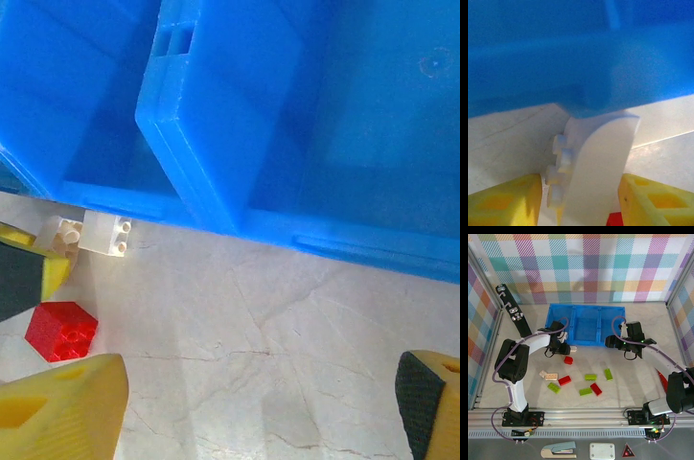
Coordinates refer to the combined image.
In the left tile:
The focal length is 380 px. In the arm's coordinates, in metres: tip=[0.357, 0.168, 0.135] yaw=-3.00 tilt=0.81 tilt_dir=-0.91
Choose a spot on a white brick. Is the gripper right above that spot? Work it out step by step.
White brick: pixel (105, 234)
Going straight down, the gripper lands at: (368, 340)
Gap right in the image ≈ -0.191 m
Gap up in the image ≈ 0.076 m
Image right, in the arm's axes = (cos(yaw), sin(yaw)) = (cos(-3.00), sin(-3.00)) = (-0.990, -0.141)
Image up, in the arm's axes = (-sin(yaw), cos(yaw)) = (0.141, -0.990)
Move = gap right · image right + gap up · image up = -0.191 · (-0.990, -0.141) + 0.076 · (0.141, -0.990) = (0.200, -0.048) m
Goal = tip + move = (0.357, 0.168) + (0.200, -0.048) = (0.557, 0.120) m
Distance to move = √(0.200² + (-0.048)²) = 0.206 m
Lined up (within 0.02 m)? 0.206 ≥ 0.02, so no
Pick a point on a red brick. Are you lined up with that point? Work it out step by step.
Red brick: pixel (61, 331)
Going straight down, the gripper lands at: (368, 340)
Gap right in the image ≈ -0.216 m
Gap up in the image ≈ 0.002 m
Image right, in the arm's axes = (cos(yaw), sin(yaw)) = (cos(-3.00), sin(-3.00)) = (-0.990, -0.141)
Image up, in the arm's axes = (-sin(yaw), cos(yaw)) = (0.141, -0.990)
Move = gap right · image right + gap up · image up = -0.216 · (-0.990, -0.141) + 0.002 · (0.141, -0.990) = (0.214, 0.028) m
Goal = tip + move = (0.357, 0.168) + (0.214, 0.028) = (0.571, 0.196) m
Distance to move = √(0.214² + 0.028²) = 0.216 m
Lined up (within 0.02 m)? 0.216 ≥ 0.02, so no
